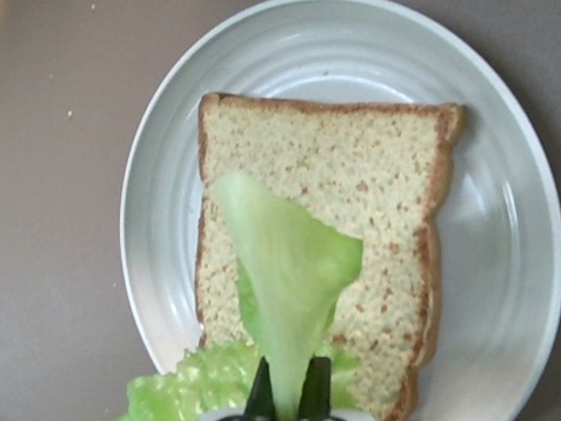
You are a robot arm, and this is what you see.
Q: camera to the lettuce leaf at (x=281, y=261) distance pls
[meters]
A: 0.147 m
Q: Can you tell if point (x=66, y=178) is closer to the camera than point (x=247, y=293)? (Y/N)
A: N
Q: Could you check if point (x=437, y=400) is closer to the camera than 0.4 m? (Y/N)
A: Y
Q: What's the range from the camera to point (x=422, y=220) (meters)?
A: 0.191 m
Q: Which sits in front relative to the camera, point (x=218, y=216) or point (x=39, y=123)?
A: point (x=218, y=216)
Q: Point (x=286, y=287) is how far from the camera (meters)?
A: 0.146 m
Q: How distant is point (x=286, y=287) from the lettuce leaf at (x=281, y=261) (meters)?
A: 0.007 m
Q: Tell me how far it is between point (x=422, y=220) and point (x=218, y=216). [meters]
A: 0.099 m
